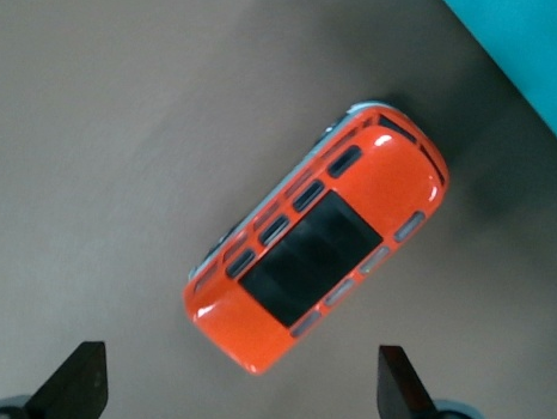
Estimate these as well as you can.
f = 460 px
In this image, the depth of pixel x=4, y=267 is roughly 23.6 cm.
In the comparison between the bus at x=318, y=236 and pixel x=538, y=184, the closer to the camera is the bus at x=318, y=236.
The distance separating pixel x=289, y=180 and the bus at x=318, y=236 is roughly 2.9 cm.
The front-to-back separation from pixel x=391, y=178 back to pixel x=246, y=87 is 4.5 cm.
In camera coordinates, pixel x=311, y=116 has a depth of 21.6 cm.
